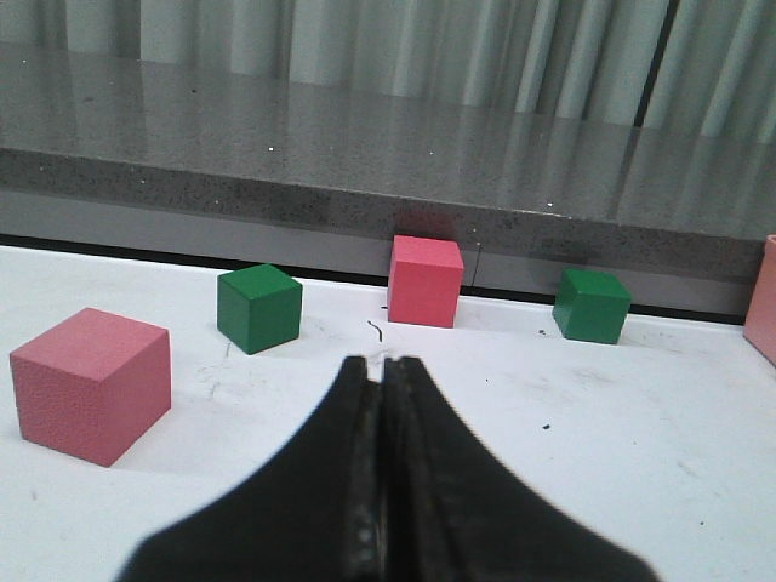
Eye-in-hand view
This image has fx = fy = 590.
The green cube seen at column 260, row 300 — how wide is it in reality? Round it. ~6 cm
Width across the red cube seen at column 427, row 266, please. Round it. ~6 cm
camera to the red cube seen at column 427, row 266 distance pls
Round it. ~50 cm
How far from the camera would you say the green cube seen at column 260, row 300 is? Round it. ~44 cm
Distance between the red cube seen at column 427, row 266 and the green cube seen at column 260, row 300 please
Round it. ~14 cm
